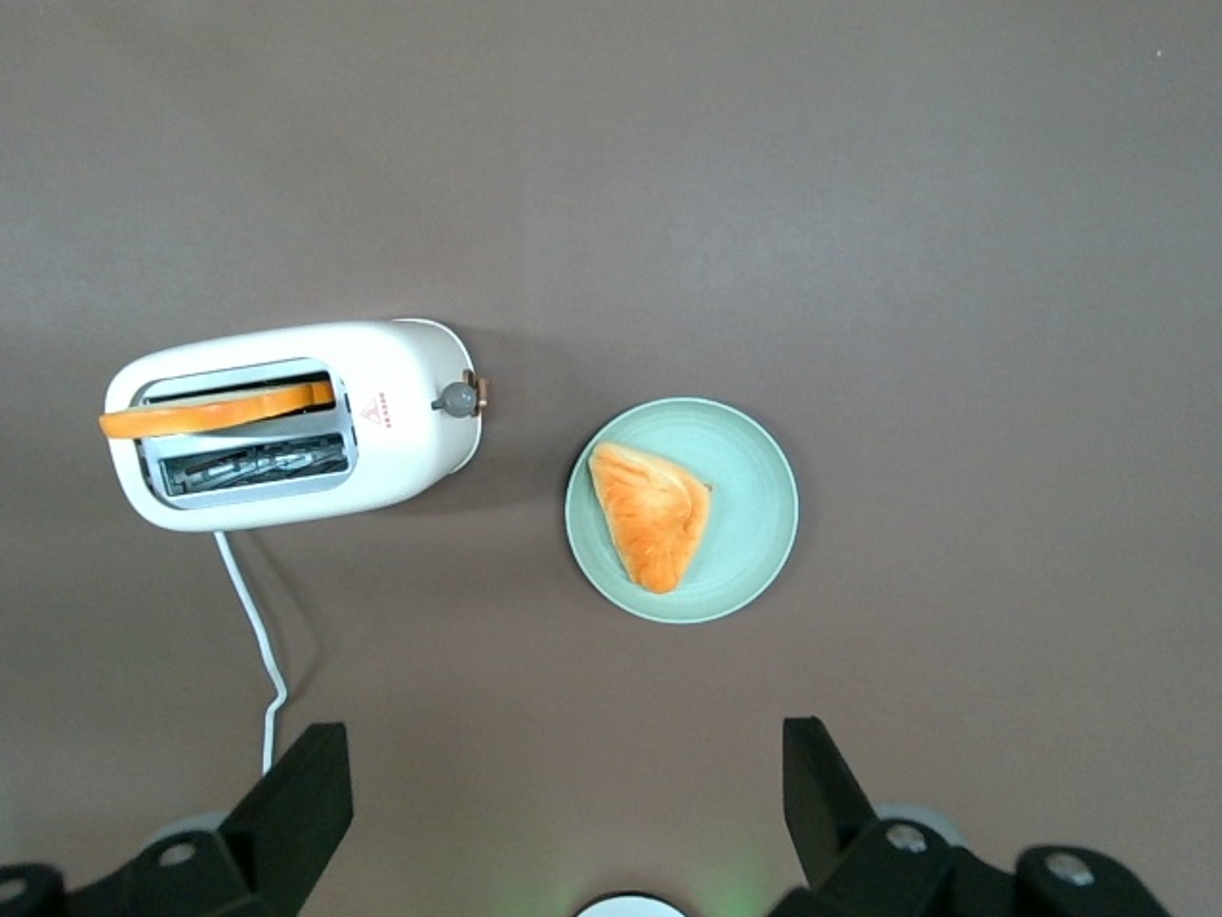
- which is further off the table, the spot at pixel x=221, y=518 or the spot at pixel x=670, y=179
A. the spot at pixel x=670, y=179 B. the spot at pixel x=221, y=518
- B
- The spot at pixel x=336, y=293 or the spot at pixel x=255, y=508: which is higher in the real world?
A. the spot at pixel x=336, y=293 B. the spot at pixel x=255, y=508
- B
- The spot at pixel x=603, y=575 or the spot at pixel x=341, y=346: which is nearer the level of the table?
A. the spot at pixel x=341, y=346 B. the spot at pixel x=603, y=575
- B
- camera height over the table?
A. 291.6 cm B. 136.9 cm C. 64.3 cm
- C
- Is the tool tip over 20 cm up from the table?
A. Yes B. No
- A
